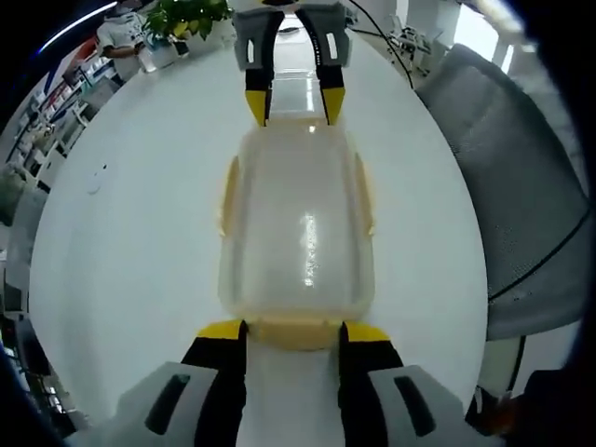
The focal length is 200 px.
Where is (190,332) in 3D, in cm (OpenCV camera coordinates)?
(-9.1, 8.9, 13.7)

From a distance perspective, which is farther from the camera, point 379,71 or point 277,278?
point 379,71

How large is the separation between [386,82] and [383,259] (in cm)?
35.1

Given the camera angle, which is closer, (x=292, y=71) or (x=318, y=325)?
(x=318, y=325)

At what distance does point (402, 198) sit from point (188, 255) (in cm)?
21.4

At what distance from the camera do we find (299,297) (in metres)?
0.136

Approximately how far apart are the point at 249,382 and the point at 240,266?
0.098 metres

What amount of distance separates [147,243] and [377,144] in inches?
11.17

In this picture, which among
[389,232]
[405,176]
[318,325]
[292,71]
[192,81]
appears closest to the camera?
[318,325]

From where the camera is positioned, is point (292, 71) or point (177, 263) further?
point (292, 71)

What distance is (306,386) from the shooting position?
0.391 feet

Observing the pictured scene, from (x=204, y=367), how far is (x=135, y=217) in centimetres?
21.5

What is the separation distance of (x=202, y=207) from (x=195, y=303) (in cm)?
9.2

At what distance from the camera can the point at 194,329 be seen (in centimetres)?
13.8

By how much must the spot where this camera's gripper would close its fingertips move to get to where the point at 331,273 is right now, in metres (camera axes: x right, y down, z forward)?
(0.029, -0.019, 0.016)

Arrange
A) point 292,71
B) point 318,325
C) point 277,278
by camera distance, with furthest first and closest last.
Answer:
point 292,71, point 277,278, point 318,325

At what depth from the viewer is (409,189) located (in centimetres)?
17.9

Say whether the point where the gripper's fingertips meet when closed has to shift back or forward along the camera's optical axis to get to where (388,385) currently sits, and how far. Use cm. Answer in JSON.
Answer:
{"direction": "back", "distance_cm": 7.9}

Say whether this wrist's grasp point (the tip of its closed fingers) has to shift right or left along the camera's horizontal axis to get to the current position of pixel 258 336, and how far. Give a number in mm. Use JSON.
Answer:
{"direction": "left", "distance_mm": 21}

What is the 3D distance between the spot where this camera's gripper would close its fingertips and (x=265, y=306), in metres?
0.022

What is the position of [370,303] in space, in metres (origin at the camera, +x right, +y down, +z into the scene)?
(0.060, 0.058, 0.142)

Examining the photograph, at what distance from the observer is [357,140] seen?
205mm

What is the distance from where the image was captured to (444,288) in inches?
5.55

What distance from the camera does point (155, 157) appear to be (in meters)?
0.217

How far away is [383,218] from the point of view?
0.168m

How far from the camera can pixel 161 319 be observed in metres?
0.140

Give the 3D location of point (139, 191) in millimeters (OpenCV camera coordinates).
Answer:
(-206, -51, 196)
